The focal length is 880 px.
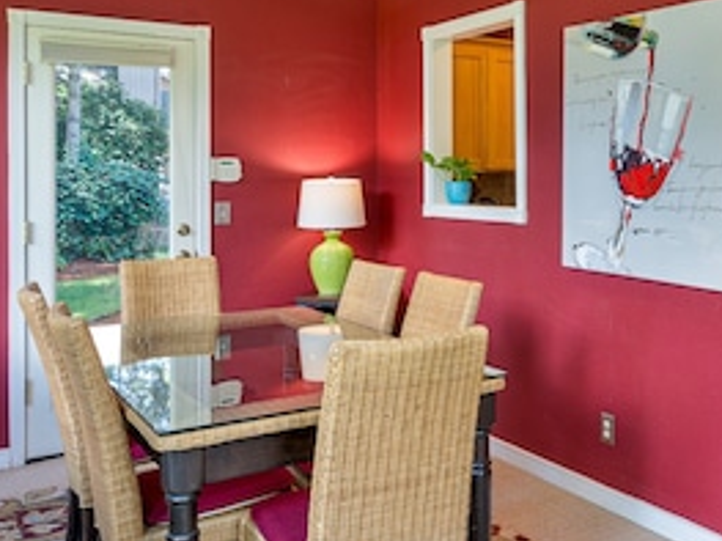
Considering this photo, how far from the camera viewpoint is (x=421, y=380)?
1959mm

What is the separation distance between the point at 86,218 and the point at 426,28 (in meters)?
1.90

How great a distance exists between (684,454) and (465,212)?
5.73 feet

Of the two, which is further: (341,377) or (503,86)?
(503,86)

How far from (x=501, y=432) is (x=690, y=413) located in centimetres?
137

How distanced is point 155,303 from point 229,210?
1085mm

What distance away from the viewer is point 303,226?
4.83 meters

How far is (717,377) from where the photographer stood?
2895 mm

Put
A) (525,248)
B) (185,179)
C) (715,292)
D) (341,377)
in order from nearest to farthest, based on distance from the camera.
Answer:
1. (341,377)
2. (715,292)
3. (525,248)
4. (185,179)

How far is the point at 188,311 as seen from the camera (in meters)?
3.95

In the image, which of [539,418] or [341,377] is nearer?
[341,377]

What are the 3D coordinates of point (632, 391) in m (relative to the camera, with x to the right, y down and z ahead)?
(1.04, 0.47, 3.32)

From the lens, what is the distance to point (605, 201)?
10.9 feet

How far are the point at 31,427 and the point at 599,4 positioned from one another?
321cm

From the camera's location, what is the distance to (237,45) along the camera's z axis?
4816 millimetres

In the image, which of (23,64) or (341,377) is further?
(23,64)

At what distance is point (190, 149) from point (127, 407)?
255 cm

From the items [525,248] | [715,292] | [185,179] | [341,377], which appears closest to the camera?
[341,377]

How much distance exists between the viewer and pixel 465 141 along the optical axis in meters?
5.35

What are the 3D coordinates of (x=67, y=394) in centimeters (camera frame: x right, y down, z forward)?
(-73, 31, 260)

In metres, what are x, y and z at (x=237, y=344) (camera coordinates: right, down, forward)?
(-0.39, 0.24, 3.21)

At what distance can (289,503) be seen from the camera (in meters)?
2.42

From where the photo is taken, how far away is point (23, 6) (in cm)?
443
